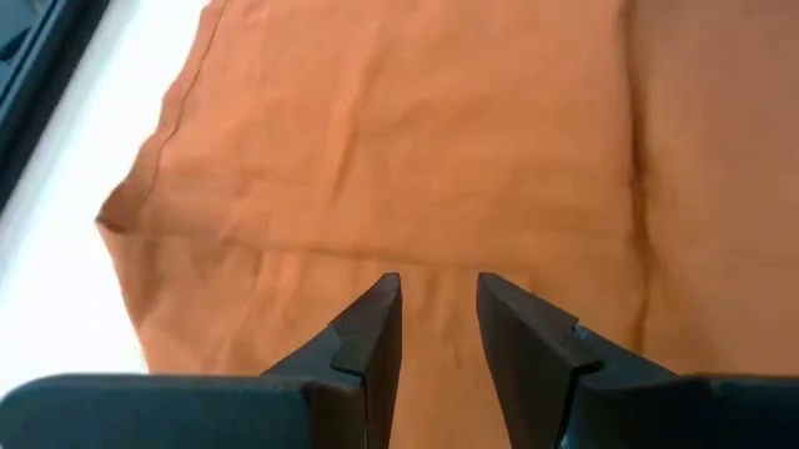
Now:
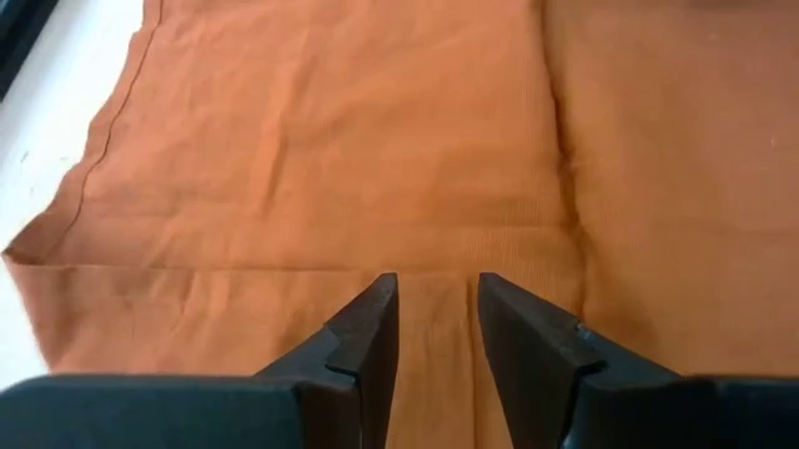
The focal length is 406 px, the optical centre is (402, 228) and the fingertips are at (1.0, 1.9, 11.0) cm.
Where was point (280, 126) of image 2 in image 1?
[350, 115]
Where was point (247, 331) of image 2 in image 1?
[316, 311]
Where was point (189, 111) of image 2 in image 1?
[259, 90]
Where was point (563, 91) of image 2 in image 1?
[643, 108]
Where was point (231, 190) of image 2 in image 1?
[301, 174]
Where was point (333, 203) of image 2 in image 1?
[402, 197]
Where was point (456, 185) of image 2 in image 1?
[525, 189]
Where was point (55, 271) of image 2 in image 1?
[138, 240]
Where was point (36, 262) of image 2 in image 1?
[122, 230]
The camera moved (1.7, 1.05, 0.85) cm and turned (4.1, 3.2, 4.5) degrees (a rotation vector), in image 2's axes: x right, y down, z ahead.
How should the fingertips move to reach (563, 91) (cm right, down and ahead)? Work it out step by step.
Match in image 1: (643, 108)
Lens distortion: small
With the camera's turn undone = (643, 108) rotated by (-4.1, -3.2, -4.5) degrees = (601, 125)
Parallax in x = 601 - 563 = 38 px
Pixels from centre = 601 - 402 = 199 px
Depth = (focal length * move right - pixels from centre * move ahead) / parallax = (406 * 1.7 - 199 * 0.85) / 38 = (690.2 - 169.15) / 38 = 521.05 / 38 = 13.7 cm
Right of the camera = (x - centre x) * depth / focal length = (563 - 402) * 13.7 / 406 = 5.4 cm
Down from the camera = (y - centre y) * depth / focal length = (91 - 228) * 13.7 / 406 = -4.6 cm
From the fingertips = (right, down, depth) - fingertips = (5.4, -4.6, 13.7) - (1.0, 1.9, 11.0) = (4.4, -6.5, 2.7) cm
Would the fingertips close on that exact spot? no
